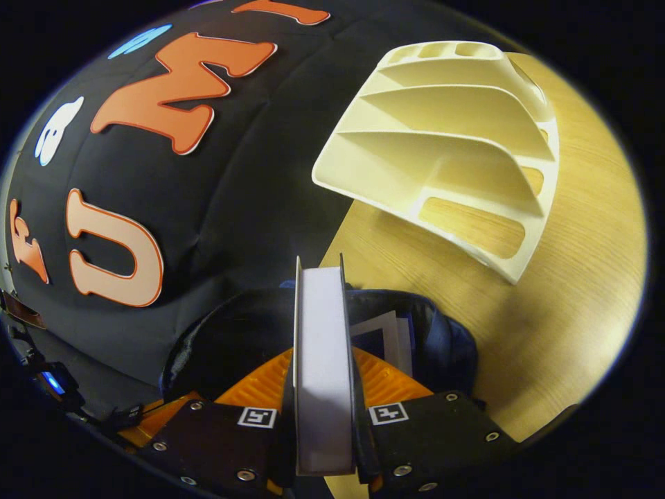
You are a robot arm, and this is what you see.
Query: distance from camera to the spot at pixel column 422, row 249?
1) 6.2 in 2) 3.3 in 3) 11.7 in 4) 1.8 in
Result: 3) 11.7 in
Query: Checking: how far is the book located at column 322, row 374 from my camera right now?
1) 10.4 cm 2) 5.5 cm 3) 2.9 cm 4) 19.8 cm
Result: 1) 10.4 cm
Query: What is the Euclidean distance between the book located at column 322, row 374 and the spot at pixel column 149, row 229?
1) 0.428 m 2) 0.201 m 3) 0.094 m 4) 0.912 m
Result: 1) 0.428 m
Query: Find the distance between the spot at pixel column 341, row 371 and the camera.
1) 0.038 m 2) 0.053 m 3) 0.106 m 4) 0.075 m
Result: 3) 0.106 m
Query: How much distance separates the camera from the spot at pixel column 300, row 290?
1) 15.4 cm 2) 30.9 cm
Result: 1) 15.4 cm
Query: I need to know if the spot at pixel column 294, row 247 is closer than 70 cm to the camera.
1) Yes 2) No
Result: 1) Yes
